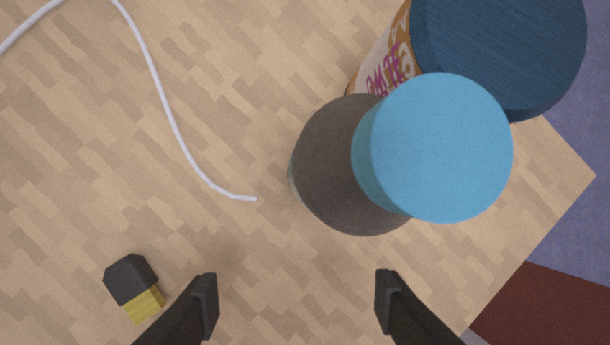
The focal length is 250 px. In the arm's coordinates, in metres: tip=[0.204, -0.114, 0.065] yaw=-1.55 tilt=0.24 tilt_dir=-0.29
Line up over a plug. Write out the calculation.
Plug: pixel (134, 287)
Going straight down, the gripper lands at: (291, 256)
Error right in the image: about -0.104 m
Error up in the image: about -0.010 m
Image right, in the arm's axes = (cos(yaw), sin(yaw)) = (cos(-1.55), sin(-1.55)) = (0.021, -1.000)
Image up, in the arm's axes = (-sin(yaw), cos(yaw)) = (1.000, 0.021)
Move = error right * image right + error up * image up = -0.104 * (0.021, -1.000) + (-0.010) * (1.000, 0.021) = (-0.012, 0.104) m
New position = tip + move = (0.204, -0.114) + (-0.012, 0.104) = (0.192, -0.010) m
Length of the move = sqrt((-0.012)^2 + 0.104^2) = 0.105 m
Lined up before the move (within 0.02 m)? 0.105 >= 0.02, so no
